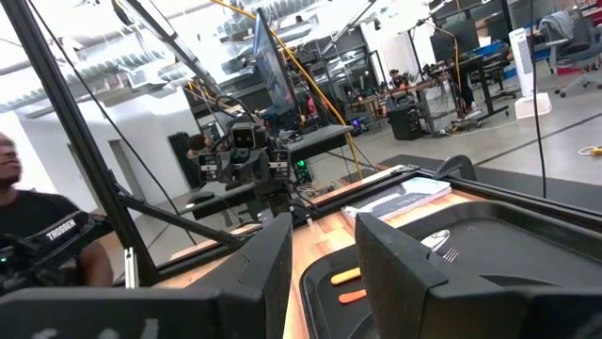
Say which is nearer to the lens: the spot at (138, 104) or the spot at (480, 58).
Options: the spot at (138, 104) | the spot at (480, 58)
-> the spot at (480, 58)
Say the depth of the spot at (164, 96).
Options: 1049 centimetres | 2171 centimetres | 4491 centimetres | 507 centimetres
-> 507 centimetres
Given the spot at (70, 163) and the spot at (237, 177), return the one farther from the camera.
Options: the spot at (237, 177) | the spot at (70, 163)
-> the spot at (70, 163)
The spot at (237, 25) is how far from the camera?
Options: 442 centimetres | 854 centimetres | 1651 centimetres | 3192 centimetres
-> 442 centimetres
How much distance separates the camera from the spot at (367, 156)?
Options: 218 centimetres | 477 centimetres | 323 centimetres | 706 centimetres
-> 477 centimetres
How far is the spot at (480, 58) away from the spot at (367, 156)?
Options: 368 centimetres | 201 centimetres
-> 201 centimetres
